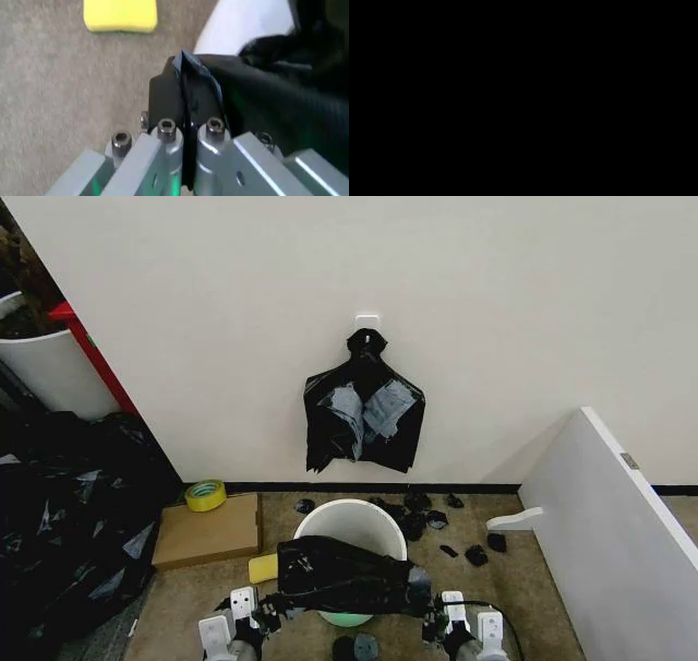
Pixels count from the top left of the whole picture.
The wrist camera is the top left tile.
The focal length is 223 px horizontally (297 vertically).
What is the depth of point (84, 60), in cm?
33.9
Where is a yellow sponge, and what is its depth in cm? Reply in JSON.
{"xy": [120, 2], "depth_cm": 34.9}
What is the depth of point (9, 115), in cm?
30.0
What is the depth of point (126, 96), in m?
0.336
